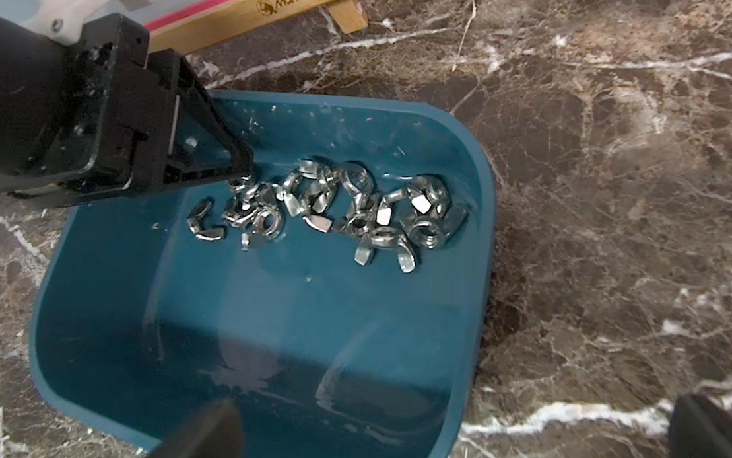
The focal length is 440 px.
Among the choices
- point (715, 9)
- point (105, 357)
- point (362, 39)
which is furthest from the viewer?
point (362, 39)

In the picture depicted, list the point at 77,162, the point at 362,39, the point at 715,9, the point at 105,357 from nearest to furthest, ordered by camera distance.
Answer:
the point at 77,162 < the point at 715,9 < the point at 105,357 < the point at 362,39

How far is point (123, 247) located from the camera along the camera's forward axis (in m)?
0.31

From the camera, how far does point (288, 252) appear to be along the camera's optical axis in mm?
299

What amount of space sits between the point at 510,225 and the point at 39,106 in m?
0.22

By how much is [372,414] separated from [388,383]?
0.054ft

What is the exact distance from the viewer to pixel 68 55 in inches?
7.97

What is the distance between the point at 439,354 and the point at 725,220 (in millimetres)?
159

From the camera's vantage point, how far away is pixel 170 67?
0.703 ft

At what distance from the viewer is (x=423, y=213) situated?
26.0cm

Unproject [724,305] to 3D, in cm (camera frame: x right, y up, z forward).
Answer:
(17.0, -3.5, 18.8)

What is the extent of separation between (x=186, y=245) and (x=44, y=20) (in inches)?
6.25

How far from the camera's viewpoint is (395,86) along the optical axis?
0.974 feet

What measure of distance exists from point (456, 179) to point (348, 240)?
76 millimetres

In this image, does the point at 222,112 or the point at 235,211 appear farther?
the point at 235,211

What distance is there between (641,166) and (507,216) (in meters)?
0.08

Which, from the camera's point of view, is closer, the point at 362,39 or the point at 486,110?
the point at 486,110

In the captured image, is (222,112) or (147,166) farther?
(222,112)

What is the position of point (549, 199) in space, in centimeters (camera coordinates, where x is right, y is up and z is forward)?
(10.3, 1.5, 23.4)

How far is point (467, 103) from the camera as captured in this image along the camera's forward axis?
26.9cm

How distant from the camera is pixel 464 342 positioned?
175mm

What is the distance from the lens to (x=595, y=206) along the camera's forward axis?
22.2cm

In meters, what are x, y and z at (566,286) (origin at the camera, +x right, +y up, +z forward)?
(0.105, -0.028, 0.221)
